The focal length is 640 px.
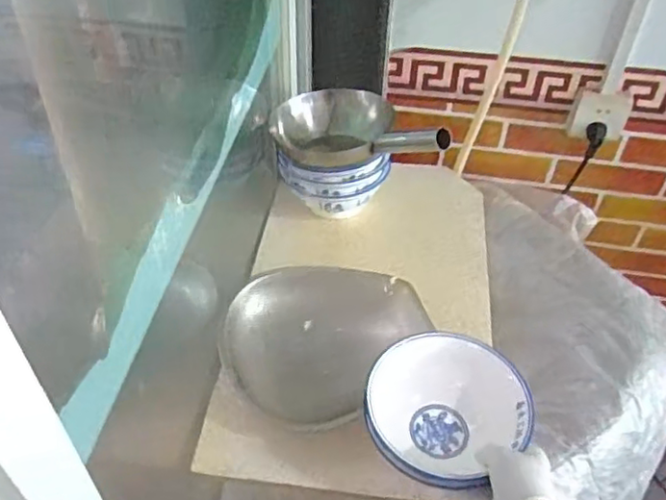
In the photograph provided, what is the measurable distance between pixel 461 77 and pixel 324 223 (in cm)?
35.5

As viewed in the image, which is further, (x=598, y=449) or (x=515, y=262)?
(x=515, y=262)

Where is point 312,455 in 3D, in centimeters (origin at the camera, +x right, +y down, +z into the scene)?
(-2.6, 25.4, 78.6)

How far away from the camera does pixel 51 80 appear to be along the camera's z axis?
4.090 feet

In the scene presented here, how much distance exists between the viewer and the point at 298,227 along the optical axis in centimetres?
107.1

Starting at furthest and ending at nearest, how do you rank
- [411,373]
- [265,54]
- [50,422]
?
1. [265,54]
2. [411,373]
3. [50,422]

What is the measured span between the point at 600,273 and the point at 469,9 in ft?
1.561

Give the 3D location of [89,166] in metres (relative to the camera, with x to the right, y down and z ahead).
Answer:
(-0.528, -0.181, 1.384)

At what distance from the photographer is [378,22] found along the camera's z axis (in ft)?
3.418

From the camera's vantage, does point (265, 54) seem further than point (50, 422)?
Yes

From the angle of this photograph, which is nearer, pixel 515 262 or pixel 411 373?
pixel 411 373

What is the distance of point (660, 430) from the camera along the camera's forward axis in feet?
2.801

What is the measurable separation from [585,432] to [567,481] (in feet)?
0.248

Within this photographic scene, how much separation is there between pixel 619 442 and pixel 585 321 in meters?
0.191

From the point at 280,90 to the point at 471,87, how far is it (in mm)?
336

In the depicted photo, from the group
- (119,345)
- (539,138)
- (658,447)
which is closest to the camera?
(119,345)

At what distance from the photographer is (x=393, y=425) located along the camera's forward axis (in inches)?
29.75

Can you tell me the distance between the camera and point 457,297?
0.963 metres

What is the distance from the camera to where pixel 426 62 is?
1127mm

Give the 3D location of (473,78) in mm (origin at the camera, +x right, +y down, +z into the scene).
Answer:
(244, -300, 1111)

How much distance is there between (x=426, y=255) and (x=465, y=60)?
0.353m

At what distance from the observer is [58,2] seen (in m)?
1.133

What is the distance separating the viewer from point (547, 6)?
1.036 meters
